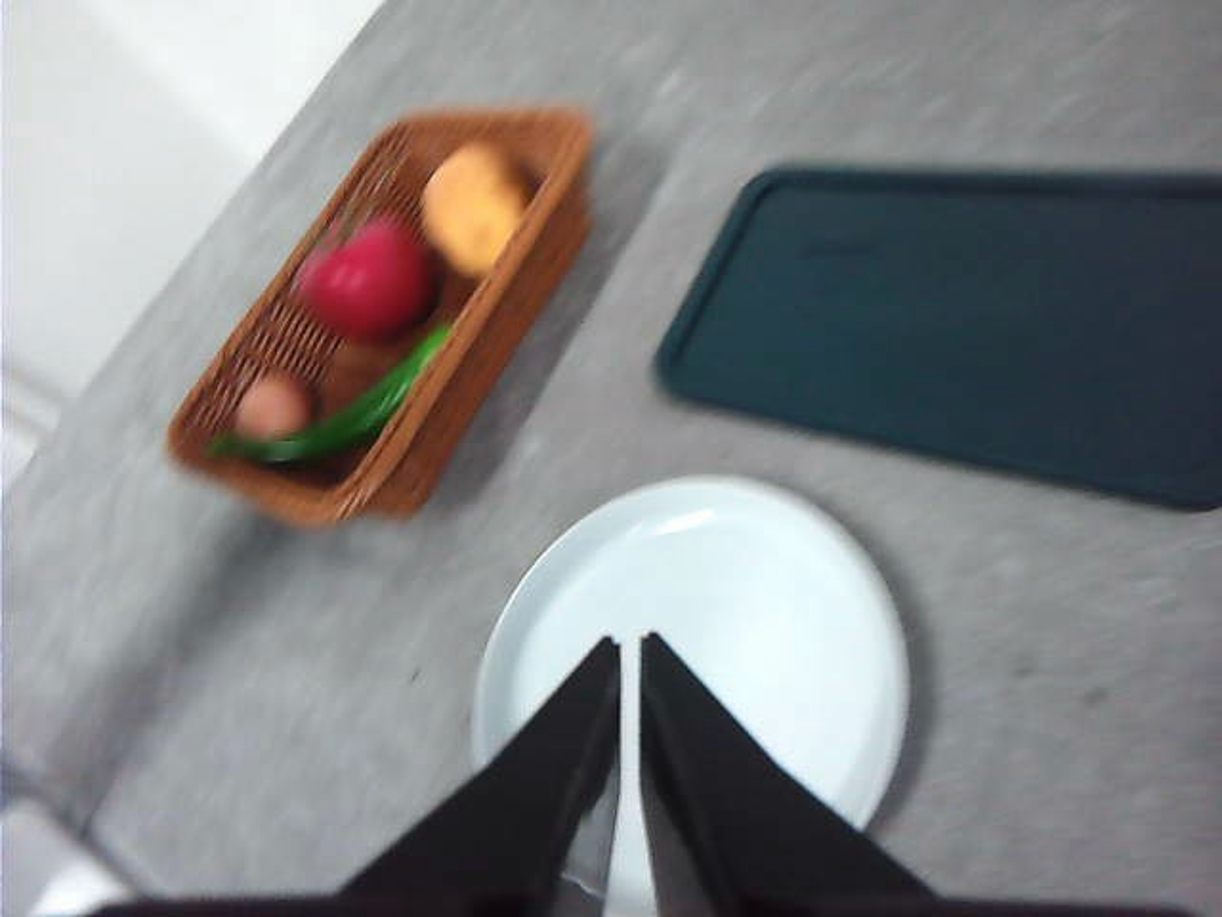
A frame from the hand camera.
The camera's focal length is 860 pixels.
Measured side to side, is the tomato at [367, 287] larger than 0.1 m? True or false?
Answer: False.
What distance is there between the tomato at [367, 287] and the white plate at [757, 587]?
Answer: Approximately 0.31 m.
